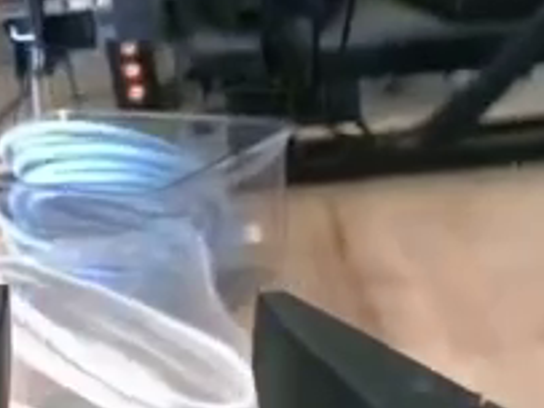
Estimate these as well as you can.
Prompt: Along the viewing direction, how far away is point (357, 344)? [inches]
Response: about 3.7in

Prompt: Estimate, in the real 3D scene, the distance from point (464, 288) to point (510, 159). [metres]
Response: about 0.211m

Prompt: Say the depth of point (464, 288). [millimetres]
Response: about 492mm

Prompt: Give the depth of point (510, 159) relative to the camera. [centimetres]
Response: about 67.7cm

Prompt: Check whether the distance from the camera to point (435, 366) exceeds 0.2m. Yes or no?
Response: yes

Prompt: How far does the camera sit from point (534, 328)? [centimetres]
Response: about 44.6cm

